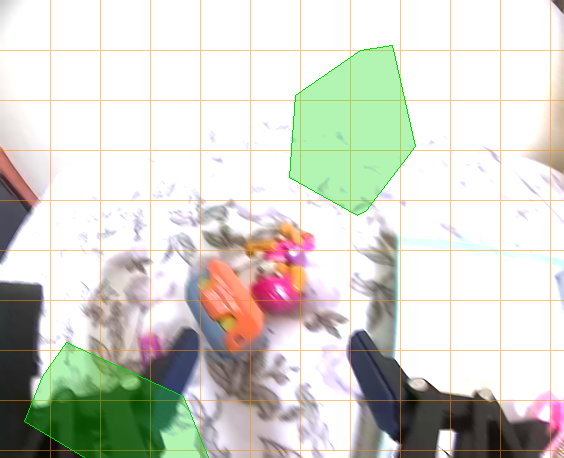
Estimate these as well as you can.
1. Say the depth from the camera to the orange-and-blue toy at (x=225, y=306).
Roughly 16.0 cm.
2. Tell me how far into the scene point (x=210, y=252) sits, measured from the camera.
Roughly 25.0 cm from the viewpoint.
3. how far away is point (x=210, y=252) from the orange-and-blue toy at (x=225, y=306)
I get 10.0 cm.
